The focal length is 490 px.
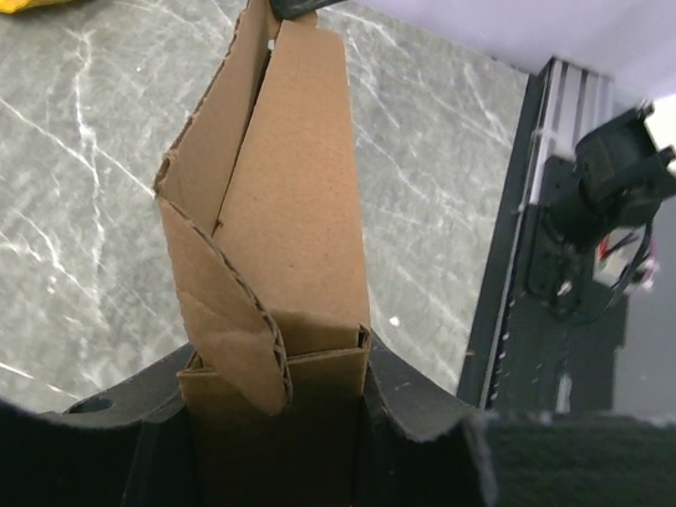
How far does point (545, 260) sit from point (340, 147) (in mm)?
450

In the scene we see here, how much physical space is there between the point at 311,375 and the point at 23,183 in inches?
18.59

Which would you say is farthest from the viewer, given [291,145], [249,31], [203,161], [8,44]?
[8,44]

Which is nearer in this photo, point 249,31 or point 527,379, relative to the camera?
point 249,31

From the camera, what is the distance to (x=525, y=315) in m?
0.493

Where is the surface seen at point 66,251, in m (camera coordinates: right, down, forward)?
(-0.243, -0.002, 0.422)

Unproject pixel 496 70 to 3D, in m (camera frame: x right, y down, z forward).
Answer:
(0.213, -0.247, 0.668)

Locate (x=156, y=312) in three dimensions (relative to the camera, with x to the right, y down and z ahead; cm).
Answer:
(-15.8, 5.1, 41.5)

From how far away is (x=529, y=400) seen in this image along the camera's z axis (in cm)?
45.1

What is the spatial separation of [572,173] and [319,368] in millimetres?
588

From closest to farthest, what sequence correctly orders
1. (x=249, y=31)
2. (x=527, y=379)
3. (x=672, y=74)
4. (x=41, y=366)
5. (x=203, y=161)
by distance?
(x=203, y=161) → (x=249, y=31) → (x=41, y=366) → (x=527, y=379) → (x=672, y=74)

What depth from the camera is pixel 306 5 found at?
221 mm

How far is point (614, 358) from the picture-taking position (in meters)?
0.492

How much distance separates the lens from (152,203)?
18.19 inches

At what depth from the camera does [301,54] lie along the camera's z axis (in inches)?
7.38

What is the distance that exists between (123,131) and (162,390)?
47.8 cm

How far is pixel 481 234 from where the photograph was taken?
0.532 meters

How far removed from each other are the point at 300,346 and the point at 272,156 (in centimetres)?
5.5

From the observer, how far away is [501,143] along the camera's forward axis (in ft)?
1.980

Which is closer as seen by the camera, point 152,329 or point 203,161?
point 203,161

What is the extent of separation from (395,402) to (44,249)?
0.435m

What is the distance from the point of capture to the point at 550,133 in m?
0.625

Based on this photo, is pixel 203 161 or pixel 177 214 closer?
pixel 177 214
